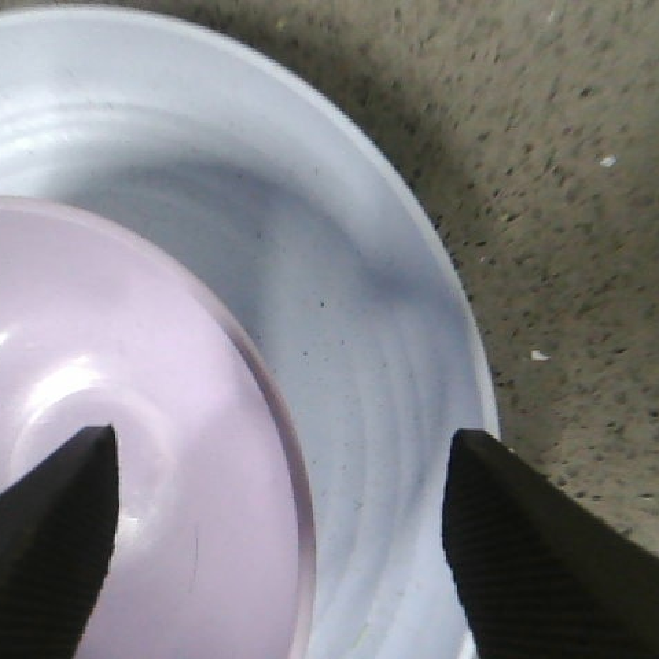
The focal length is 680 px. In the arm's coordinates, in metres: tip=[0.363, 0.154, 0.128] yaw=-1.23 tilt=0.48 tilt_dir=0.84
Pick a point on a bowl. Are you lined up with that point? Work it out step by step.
Bowl: at (14, 323)
Spot straight below the gripper: (286, 475)
Gap right in the picture ≈ -0.082 m
Gap up in the picture ≈ 0.027 m
Picture right, in the arm's axes = (cos(yaw), sin(yaw)) = (cos(-1.23), sin(-1.23)) = (0.334, -0.942)
Picture up, in the arm's axes = (-sin(yaw), cos(yaw)) = (0.942, 0.334)
Move = gap right × picture right + gap up × picture up = -0.082 × (0.334, -0.942) + 0.027 × (0.942, 0.334) = (-0.002, 0.086) m
New position = tip + move = (0.363, 0.154) + (-0.002, 0.086) = (0.361, 0.240) m
Length of the move = √((-0.002)² + 0.086²) = 0.086 m
Lined up (within 0.02 m)? 0.086 ≥ 0.02, so no
